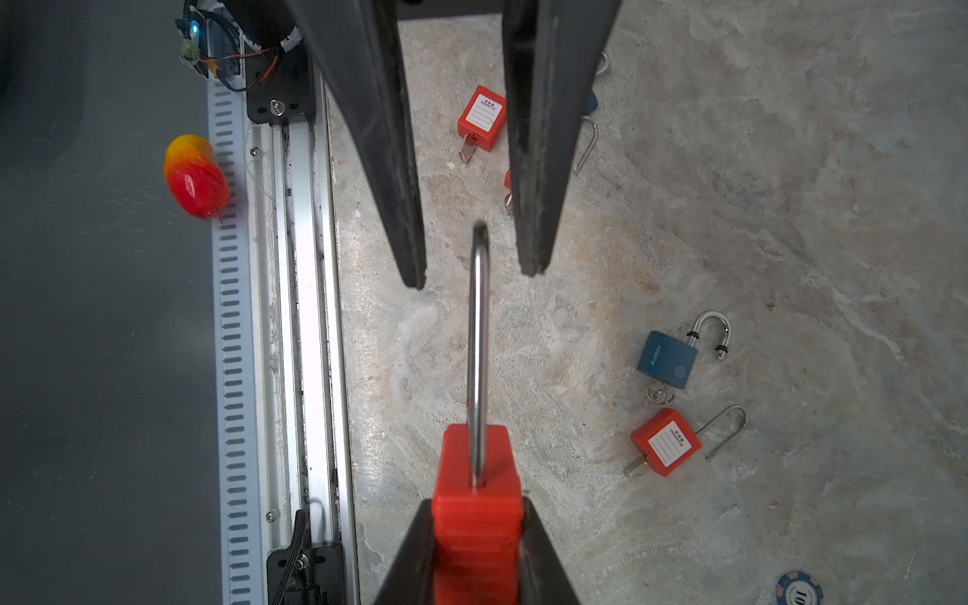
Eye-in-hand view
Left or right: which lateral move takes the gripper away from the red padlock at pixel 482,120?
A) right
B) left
B) left
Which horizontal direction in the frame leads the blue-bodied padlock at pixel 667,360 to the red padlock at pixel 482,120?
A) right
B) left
B) left
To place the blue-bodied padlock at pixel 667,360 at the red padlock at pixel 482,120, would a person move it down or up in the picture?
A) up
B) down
A) up
